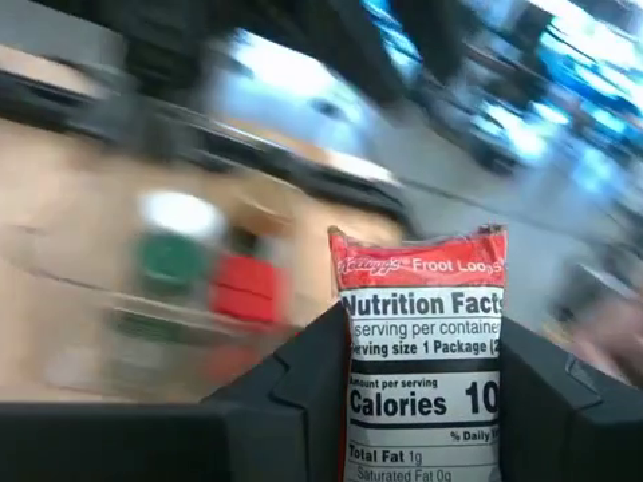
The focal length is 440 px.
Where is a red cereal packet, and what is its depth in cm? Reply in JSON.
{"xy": [419, 334], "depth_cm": 8.4}
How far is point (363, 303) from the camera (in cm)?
8.6
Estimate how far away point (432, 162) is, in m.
3.830
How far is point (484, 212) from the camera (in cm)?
346.1
